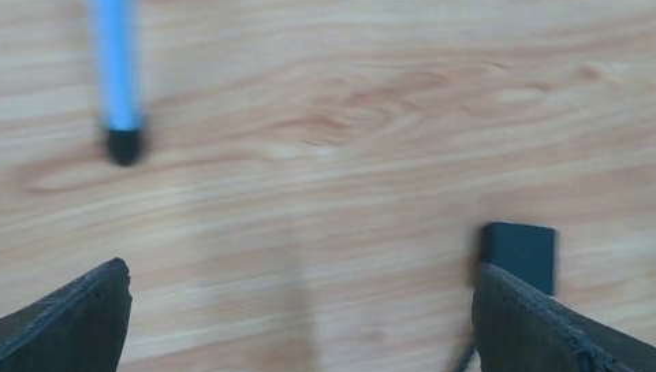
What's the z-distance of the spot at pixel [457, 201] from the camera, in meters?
0.287 meters.
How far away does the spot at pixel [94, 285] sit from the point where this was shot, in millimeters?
I'd estimate 123 millimeters.
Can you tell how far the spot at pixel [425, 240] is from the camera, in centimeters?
Roughly 27.9 centimeters from the viewpoint.
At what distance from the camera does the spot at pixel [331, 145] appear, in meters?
Close to 0.285 meters.
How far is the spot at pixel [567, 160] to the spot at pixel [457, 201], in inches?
Around 2.5 inches.
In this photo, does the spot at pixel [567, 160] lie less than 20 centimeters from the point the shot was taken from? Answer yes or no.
No
